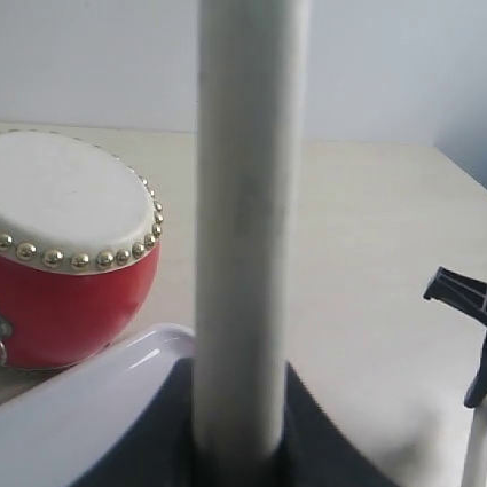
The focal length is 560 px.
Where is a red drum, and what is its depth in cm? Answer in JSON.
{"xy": [37, 246], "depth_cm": 30.3}
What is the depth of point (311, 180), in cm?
75.8
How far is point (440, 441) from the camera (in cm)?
46.3
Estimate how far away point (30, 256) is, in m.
0.301
